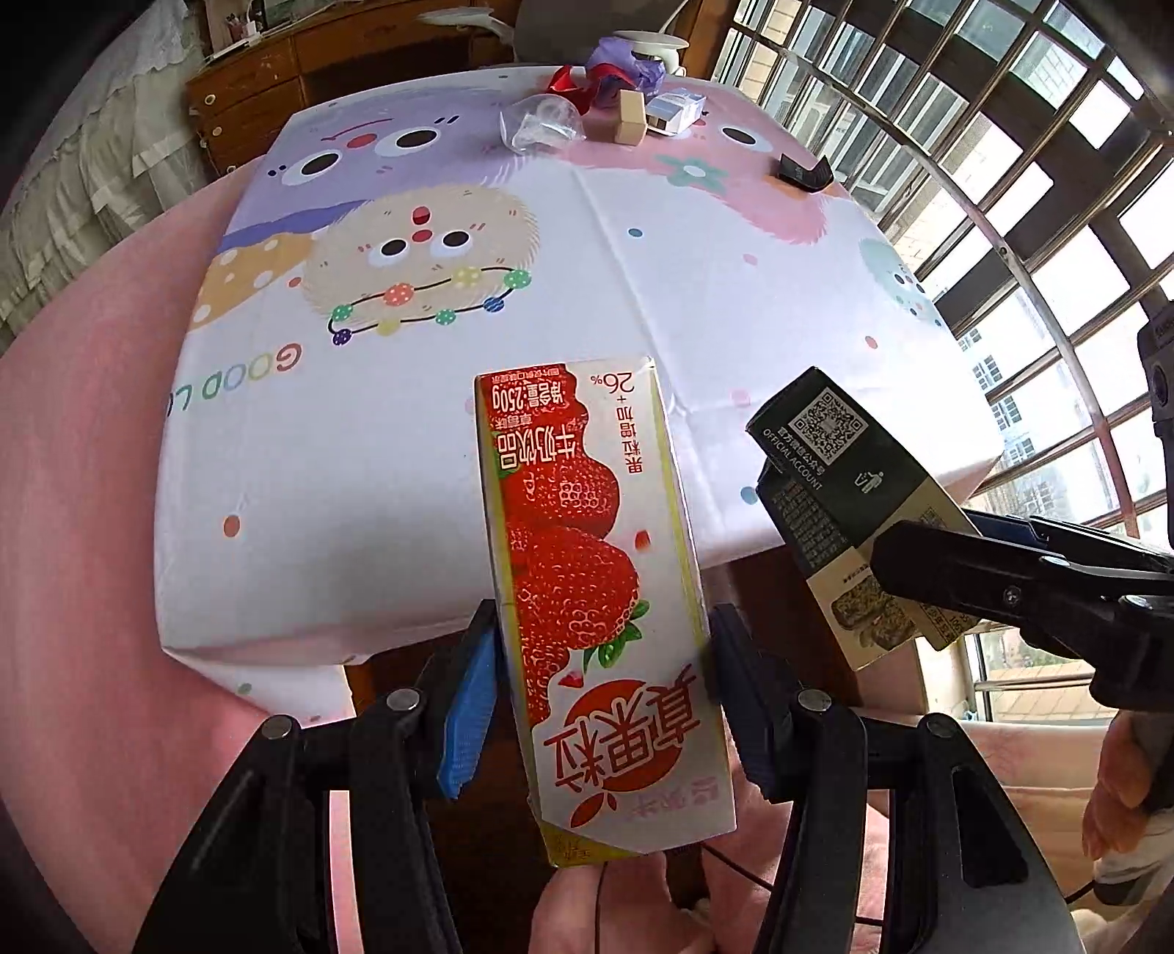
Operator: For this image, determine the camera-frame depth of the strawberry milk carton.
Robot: 91 mm
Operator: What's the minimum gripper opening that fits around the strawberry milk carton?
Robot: 43 mm
